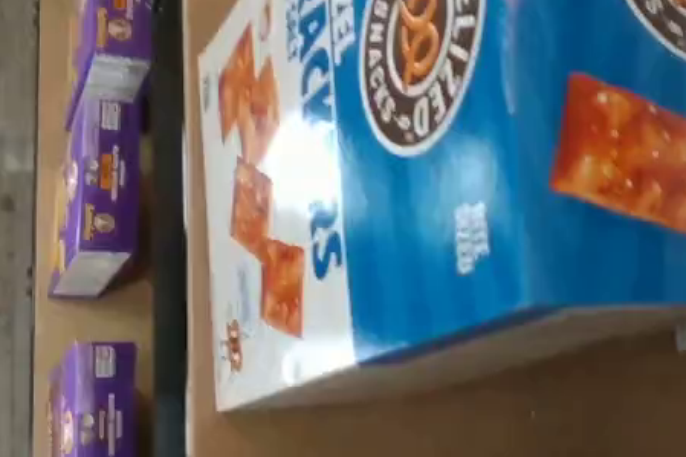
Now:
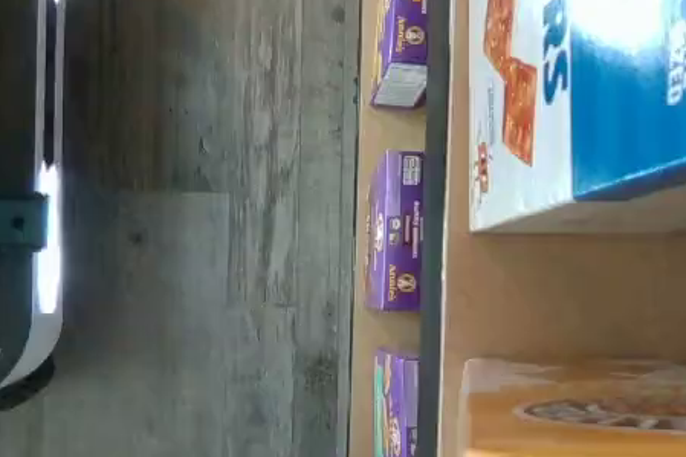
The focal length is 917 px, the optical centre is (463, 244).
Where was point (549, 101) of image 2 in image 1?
[320, 277]
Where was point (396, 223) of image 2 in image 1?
[89, 420]
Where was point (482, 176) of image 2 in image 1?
[232, 354]
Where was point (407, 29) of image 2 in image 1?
[95, 216]
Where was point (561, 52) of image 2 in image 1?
[332, 234]
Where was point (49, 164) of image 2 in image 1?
out of view
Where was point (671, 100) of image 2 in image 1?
[462, 269]
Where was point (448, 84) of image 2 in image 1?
[184, 268]
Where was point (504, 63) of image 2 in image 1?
[261, 245]
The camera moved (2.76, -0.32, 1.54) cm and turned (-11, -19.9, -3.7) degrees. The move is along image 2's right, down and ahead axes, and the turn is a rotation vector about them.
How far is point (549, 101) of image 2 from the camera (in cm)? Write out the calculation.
Match in image 1: (320, 277)
Lens distortion: small
Corrected for the turn = (320, 277) rotated by (11, 19.9, 3.7) degrees = (647, 99)
Shift in x = 647 - 549 = 98 px
Pixels from centre = 647 - 463 = 184 px
Depth = (focal length * move right - pixels from centre * move ahead) / shift = (917 * 2.76 - 184 * 1.54) / 98 = (2530.92 - 283.36) / 98 = 2247.56 / 98 = 22.9 cm
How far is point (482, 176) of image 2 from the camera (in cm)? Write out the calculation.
Match in image 1: (232, 354)
Lens distortion: small
Corrected for the turn = (232, 354) rotated by (11, 19.9, 3.7) degrees = (556, 171)
Shift in x = 556 - 482 = 74 px
Pixels from centre = 556 - 463 = 93 px
Depth = (focal length * move right - pixels from centre * move ahead) / shift = (917 * 2.76 - 93 * 1.54) / 74 = (2530.92 - 143.22) / 74 = 2387.7 / 74 = 32.3 cm
